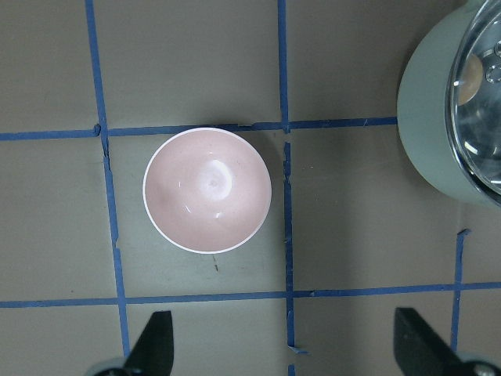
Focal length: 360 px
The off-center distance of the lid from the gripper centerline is twenty-five centimetres to the right.
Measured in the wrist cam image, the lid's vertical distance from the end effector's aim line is thirteen centimetres up.
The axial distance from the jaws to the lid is twenty-eight centimetres.
